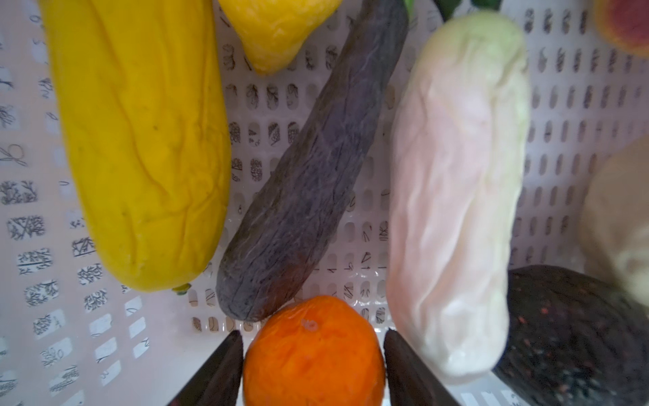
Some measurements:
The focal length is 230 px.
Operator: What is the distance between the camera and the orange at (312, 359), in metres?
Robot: The camera is 0.074 metres from the orange at (312, 359).
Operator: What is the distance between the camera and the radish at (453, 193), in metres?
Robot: Estimated at 0.078 metres.
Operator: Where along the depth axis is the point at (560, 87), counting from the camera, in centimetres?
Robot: It's roughly 11.7 centimetres from the lens.
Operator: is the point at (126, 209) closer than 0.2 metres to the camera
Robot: yes
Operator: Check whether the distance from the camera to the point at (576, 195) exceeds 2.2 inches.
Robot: yes
